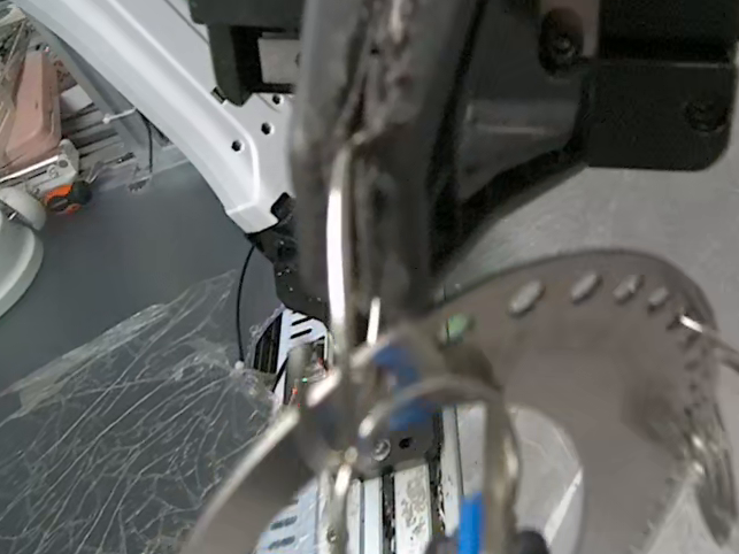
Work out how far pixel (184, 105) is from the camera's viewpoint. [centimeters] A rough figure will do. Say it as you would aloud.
Forty-one centimetres
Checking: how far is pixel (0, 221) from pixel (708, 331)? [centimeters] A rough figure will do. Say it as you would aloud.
Seventy-four centimetres
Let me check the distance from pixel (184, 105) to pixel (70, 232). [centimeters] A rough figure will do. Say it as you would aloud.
Forty-two centimetres
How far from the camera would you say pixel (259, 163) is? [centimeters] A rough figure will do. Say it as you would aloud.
Forty-two centimetres
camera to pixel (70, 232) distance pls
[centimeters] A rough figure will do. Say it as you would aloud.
Seventy-nine centimetres
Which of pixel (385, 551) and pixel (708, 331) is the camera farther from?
Pixel (385, 551)
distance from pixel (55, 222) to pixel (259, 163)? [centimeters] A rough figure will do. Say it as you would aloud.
Forty-six centimetres
